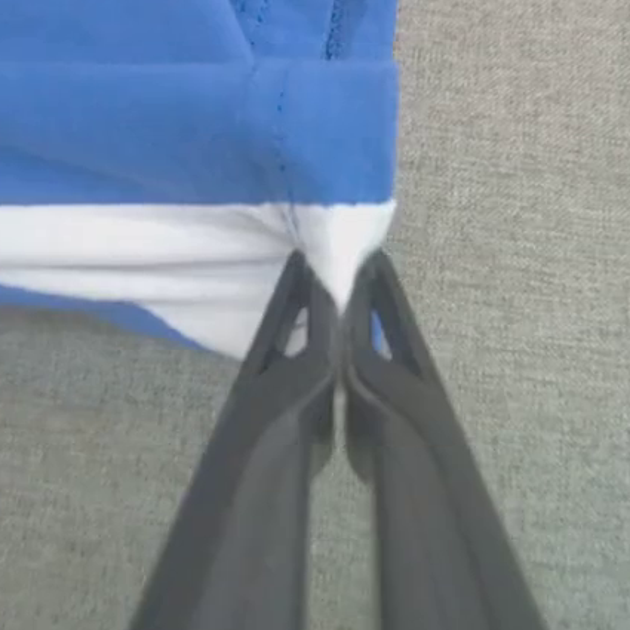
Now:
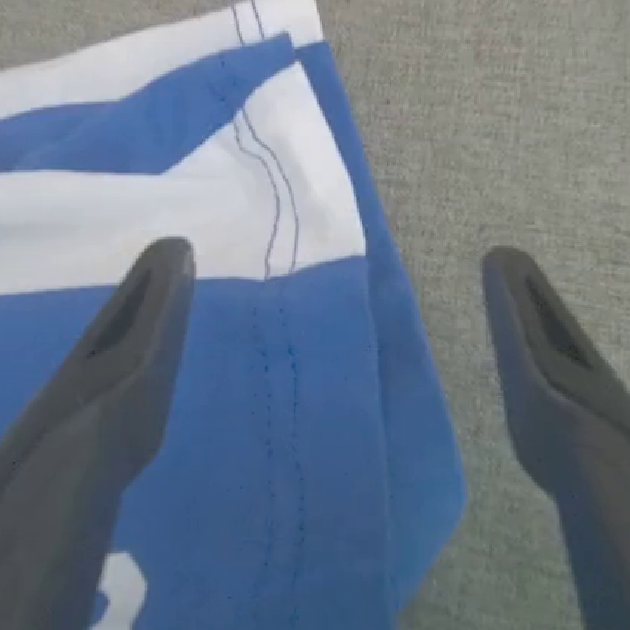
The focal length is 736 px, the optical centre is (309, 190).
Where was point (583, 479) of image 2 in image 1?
on the gripper
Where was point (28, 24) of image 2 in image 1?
out of view
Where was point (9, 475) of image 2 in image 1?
on the gripper
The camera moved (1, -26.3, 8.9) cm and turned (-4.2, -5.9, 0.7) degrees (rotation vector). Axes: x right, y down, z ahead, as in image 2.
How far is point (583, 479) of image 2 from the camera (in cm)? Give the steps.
In image 1: it moves with the camera, so can't triangulate
Estimated depth ≈ 7.4 cm
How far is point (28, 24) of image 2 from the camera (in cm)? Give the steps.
In image 1: out of view, so can't triangulate
Estimated depth ≈ 18.3 cm
